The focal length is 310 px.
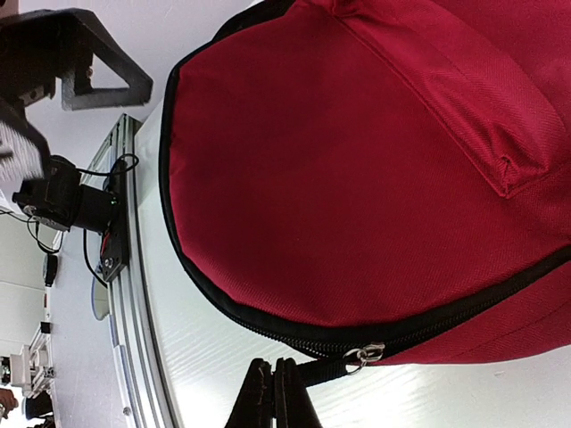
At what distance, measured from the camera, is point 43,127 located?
442 mm

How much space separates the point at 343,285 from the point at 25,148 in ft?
0.465

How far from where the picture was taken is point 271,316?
128mm

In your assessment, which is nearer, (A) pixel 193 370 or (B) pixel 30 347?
(A) pixel 193 370

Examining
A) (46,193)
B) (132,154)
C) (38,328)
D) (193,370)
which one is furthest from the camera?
(38,328)

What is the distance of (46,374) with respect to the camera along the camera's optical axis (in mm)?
519

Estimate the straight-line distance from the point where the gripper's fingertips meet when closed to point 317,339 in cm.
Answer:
2.6

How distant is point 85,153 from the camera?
533mm

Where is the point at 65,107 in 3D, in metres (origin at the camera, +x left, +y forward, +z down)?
(0.141, 0.160, -0.071)

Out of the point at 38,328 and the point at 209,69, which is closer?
the point at 209,69

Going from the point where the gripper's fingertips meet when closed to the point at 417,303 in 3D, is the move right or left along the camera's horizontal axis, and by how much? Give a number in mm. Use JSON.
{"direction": "right", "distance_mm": 56}

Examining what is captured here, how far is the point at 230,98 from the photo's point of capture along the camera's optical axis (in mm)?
221

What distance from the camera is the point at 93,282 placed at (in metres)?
0.430

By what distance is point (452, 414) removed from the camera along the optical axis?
127mm

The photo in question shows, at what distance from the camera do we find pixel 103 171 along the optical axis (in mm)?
506

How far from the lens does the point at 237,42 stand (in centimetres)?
23.0

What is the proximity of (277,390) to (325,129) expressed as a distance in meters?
0.160

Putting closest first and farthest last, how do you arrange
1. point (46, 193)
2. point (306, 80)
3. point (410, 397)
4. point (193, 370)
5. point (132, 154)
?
point (410, 397) → point (306, 80) → point (193, 370) → point (46, 193) → point (132, 154)

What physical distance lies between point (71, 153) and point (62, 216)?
0.258m

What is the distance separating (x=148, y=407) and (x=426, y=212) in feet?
1.069

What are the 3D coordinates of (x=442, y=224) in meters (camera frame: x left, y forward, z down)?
(-0.078, 0.134, 0.005)

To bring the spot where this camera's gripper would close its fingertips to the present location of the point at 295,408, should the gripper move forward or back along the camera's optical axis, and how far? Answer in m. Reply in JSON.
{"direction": "back", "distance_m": 0.030}

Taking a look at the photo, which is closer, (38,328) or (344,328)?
(344,328)

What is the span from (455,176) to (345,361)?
10.7 cm

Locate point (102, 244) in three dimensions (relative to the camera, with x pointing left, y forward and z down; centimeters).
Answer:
(25.8, 39.8, 4.4)

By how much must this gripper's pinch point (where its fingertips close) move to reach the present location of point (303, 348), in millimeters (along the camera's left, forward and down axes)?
(-8, 26, 4)

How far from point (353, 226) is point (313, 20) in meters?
0.188
